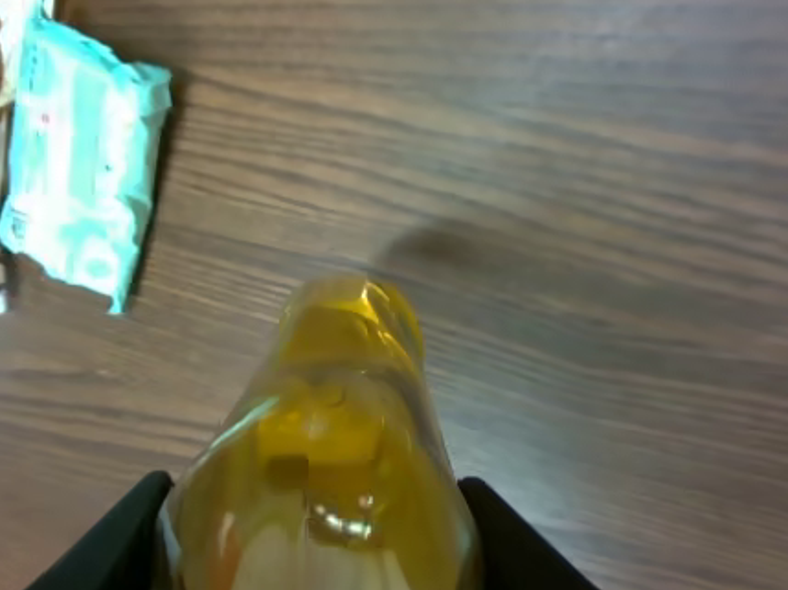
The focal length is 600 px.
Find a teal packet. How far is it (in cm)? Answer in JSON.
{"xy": [90, 98], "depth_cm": 24.3}
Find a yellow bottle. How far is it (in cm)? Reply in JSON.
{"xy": [315, 521], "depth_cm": 7.1}
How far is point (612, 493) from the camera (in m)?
0.239
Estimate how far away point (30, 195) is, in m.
0.275
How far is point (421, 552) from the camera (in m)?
0.071
